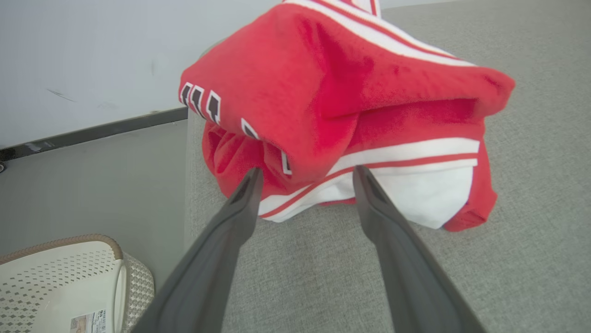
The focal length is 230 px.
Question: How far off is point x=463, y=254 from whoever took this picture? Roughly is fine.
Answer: Around 16 cm.

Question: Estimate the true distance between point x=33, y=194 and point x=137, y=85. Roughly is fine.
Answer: Around 51 cm.

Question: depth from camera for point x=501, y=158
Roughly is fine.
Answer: Around 20 cm.

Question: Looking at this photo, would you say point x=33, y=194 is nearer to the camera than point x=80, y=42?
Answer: No.

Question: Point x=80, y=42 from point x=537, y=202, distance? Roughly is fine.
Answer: Around 90 cm.

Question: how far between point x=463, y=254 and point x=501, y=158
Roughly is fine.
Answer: Around 10 cm.

